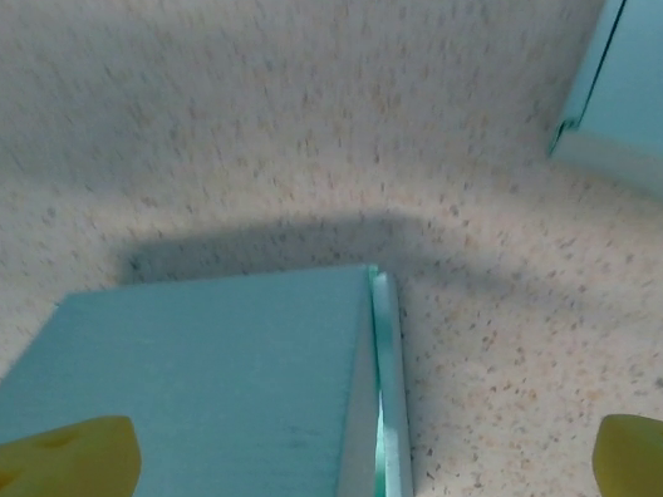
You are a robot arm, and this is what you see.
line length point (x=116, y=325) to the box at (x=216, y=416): 0.073m.
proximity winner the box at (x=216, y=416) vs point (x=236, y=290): The box at (x=216, y=416).
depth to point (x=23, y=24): 0.305m.
